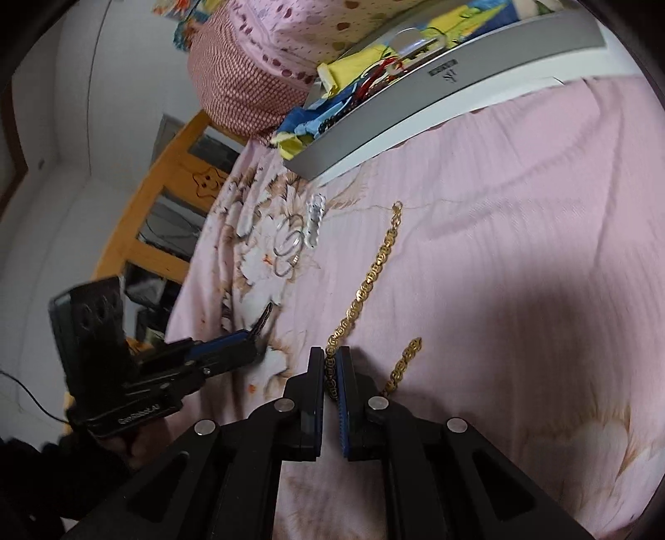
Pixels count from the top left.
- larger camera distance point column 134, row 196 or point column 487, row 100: Point column 134, row 196
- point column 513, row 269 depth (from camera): 8cm
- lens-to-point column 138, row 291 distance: 154cm
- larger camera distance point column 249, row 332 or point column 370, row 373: Point column 249, row 332
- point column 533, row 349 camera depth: 6cm
